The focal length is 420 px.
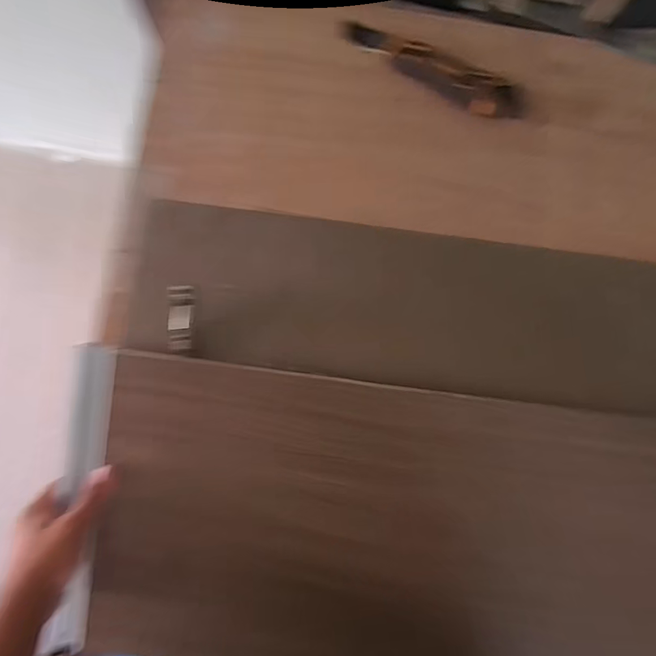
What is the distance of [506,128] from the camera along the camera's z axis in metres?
0.468

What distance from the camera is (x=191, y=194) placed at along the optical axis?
0.489 m

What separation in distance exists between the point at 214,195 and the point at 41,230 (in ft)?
4.102

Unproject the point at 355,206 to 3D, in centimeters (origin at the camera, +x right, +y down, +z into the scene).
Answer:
(3.4, -15.0, 52.3)

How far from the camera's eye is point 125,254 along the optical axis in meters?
0.463

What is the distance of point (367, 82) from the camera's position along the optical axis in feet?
1.672

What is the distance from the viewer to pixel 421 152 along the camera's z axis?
0.504 meters

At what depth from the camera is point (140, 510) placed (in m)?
0.436

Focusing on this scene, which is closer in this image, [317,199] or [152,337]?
[152,337]

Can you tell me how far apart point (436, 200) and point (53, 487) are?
51.6 centimetres

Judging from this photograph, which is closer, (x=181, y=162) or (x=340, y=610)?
(x=340, y=610)

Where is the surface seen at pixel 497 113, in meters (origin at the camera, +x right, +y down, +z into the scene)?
(0.190, -0.240, 0.474)

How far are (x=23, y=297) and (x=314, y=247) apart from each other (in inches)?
52.54

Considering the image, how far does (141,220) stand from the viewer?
0.468 metres

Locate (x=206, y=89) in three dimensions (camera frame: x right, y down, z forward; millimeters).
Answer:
(-142, -278, 492)

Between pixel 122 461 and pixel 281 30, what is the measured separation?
20.35 inches

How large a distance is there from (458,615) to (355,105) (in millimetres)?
585

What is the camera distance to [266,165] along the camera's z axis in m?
0.522

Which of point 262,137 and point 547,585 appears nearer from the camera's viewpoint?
point 547,585

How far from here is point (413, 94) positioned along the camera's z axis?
19.67 inches

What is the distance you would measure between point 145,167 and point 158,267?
0.111 m
